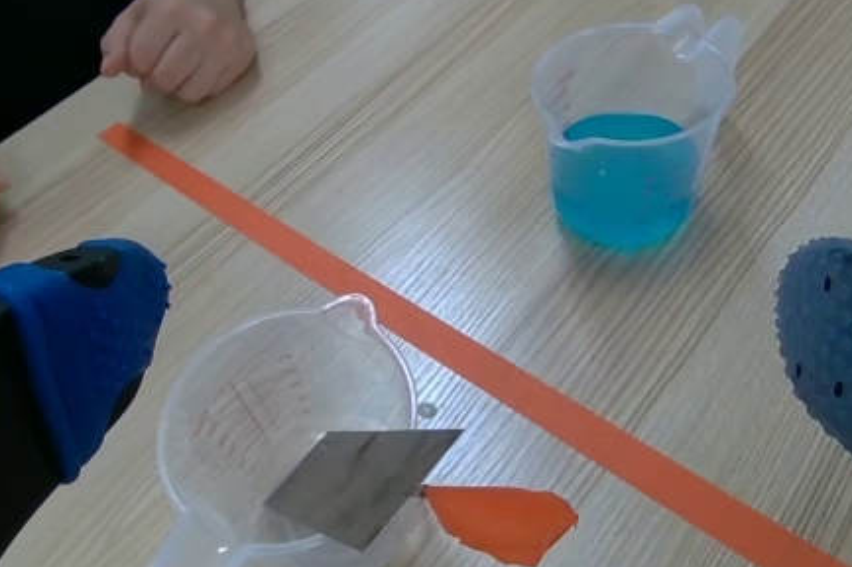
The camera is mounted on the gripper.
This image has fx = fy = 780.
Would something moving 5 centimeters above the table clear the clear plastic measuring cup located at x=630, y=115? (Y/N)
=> N.
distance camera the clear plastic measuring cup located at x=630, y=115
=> About 42.8 centimeters.
